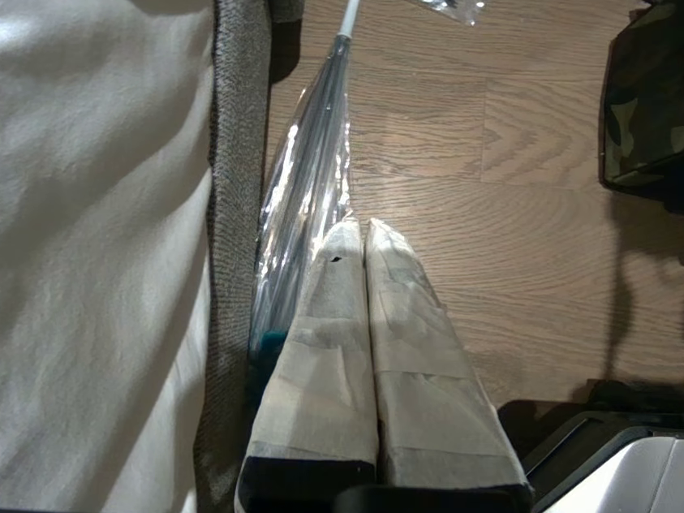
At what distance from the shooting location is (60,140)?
141 millimetres

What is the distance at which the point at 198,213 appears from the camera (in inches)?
10.43

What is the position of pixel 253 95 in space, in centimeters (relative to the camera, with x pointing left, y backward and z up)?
(7.1, -41.5, 12.7)

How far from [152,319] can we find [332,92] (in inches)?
18.97

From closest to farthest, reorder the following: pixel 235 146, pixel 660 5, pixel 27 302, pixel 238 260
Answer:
pixel 27 302 < pixel 235 146 < pixel 238 260 < pixel 660 5

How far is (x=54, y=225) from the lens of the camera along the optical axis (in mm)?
143

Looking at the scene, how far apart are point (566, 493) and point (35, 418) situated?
0.373 meters

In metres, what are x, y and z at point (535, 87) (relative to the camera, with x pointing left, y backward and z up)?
(-0.234, -0.656, 0.206)

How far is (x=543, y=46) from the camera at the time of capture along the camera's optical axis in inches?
25.90

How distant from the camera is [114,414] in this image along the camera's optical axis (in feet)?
0.571

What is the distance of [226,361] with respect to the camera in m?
0.364

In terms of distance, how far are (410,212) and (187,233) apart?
43.1 centimetres

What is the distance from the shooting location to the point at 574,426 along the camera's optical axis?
1.473 ft

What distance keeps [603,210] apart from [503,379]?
9.31 inches

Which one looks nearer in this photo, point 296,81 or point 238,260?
point 238,260

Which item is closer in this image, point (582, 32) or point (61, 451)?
point (61, 451)

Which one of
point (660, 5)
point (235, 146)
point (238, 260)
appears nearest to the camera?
point (235, 146)

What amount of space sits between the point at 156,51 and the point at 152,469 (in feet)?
0.559

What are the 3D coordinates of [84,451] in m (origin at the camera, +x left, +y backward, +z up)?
(0.078, -0.154, -0.059)

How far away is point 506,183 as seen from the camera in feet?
2.135

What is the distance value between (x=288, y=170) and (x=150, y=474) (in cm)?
44.5

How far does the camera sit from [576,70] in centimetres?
65.8

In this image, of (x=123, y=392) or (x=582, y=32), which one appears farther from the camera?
(x=582, y=32)
